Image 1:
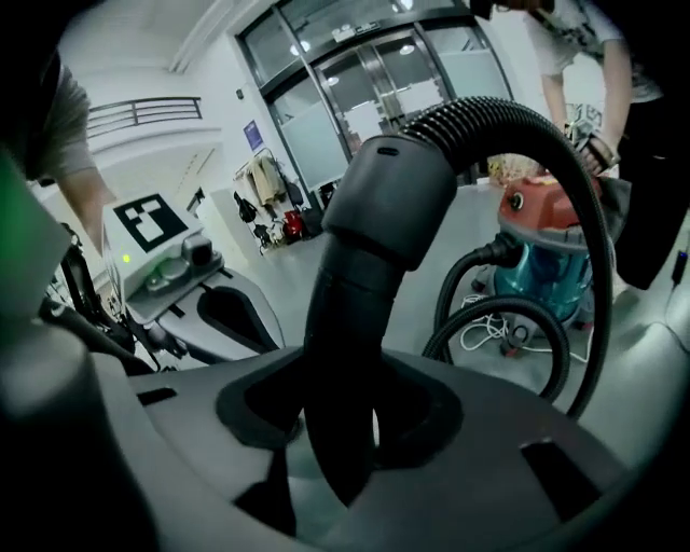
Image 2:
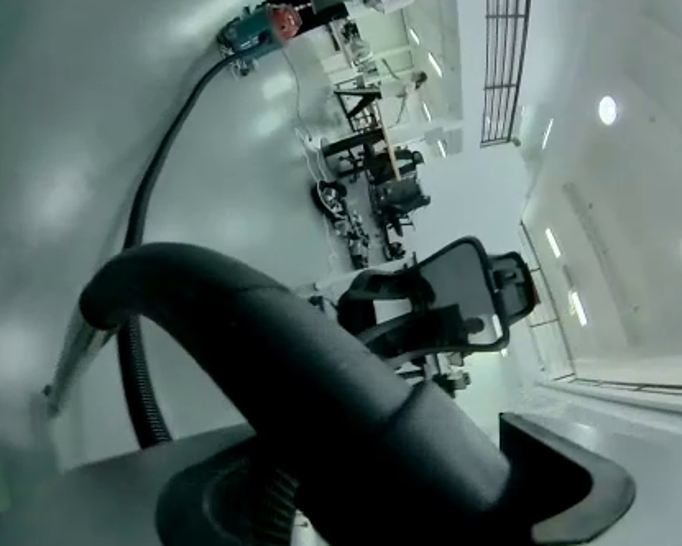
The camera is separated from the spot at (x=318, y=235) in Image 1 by 245 cm.
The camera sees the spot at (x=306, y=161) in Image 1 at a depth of 249 cm.
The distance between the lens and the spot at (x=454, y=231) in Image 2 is 480 cm.
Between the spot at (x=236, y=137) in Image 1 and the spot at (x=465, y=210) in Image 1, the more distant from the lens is the spot at (x=236, y=137) in Image 1.
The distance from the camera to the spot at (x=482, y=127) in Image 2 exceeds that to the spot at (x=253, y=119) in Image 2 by 320 cm.
